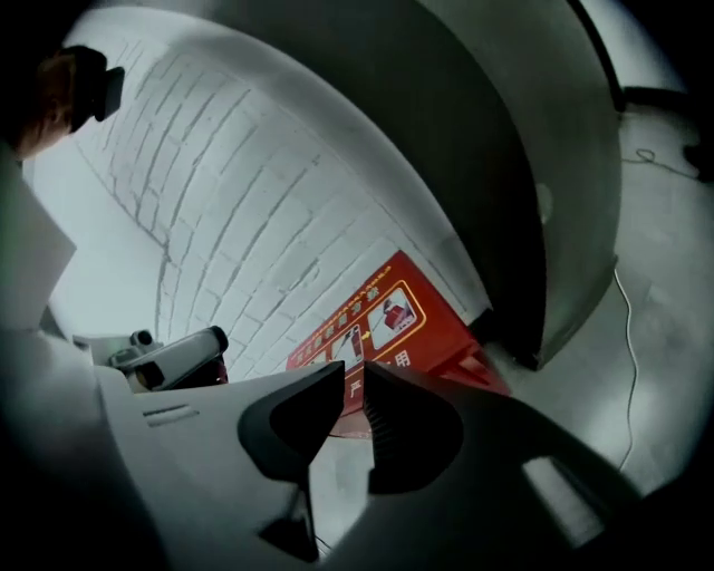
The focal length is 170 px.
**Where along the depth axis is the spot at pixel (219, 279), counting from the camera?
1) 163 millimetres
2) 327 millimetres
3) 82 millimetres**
2

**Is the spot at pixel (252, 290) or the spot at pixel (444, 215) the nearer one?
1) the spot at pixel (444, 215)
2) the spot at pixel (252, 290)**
1

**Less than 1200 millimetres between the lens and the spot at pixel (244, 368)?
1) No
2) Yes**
2

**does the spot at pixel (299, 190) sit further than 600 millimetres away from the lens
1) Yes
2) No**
2

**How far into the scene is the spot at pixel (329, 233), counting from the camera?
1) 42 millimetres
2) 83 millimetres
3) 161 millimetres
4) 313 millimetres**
4

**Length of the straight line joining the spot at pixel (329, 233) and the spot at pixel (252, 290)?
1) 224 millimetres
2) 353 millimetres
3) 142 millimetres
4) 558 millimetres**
1

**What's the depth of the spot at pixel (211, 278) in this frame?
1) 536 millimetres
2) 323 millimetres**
2

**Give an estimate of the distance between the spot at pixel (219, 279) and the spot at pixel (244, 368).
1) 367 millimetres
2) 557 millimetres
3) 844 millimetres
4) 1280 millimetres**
1

